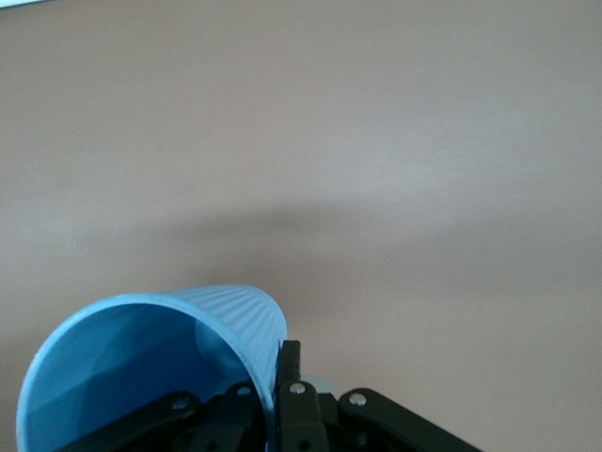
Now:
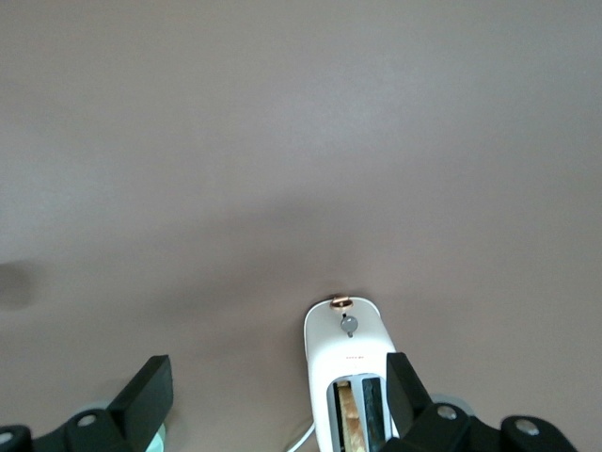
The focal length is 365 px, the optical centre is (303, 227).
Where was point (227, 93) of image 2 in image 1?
[262, 199]
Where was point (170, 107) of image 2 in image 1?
[174, 211]
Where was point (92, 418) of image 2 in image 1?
on the gripper
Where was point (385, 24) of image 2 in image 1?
[528, 117]
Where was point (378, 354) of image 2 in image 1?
out of view
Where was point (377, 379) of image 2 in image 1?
out of view
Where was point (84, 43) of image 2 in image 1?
[63, 108]
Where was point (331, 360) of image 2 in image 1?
out of view
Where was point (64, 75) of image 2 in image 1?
[30, 150]
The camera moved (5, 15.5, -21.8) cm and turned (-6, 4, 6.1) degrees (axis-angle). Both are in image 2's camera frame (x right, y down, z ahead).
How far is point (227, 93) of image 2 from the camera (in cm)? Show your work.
In image 1: (262, 199)
Lens distortion: small
With the camera's turn undone = (262, 199) rotated by (6, -4, -6.1) degrees = (230, 166)
Disparity in y = 166 − 93 = 73 px
Pixels from centre = 166 − 227 = -61 px
Depth = (focal length × move down − pixels from centre × move ahead) ÷ disparity = (365 × 15.5 − (-61) × (-21.8)) ÷ 73 = (5657.5 − 1329.8) ÷ 73 = 4327.7 ÷ 73 = 59.3 cm
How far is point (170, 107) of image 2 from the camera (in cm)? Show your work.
In image 1: (174, 211)
Lens distortion: small
With the camera's turn undone = (174, 211) rotated by (6, -4, -6.1) degrees = (140, 187)
Disparity in y = 187 − 107 = 80 px
Pixels from centre = 187 − 227 = -40 px
Depth = (focal length × move down − pixels from centre × move ahead) ÷ disparity = (365 × 15.5 − (-40) × (-21.8)) ÷ 80 = (5657.5 − 872) ÷ 80 = 4785.5 ÷ 80 = 59.8 cm
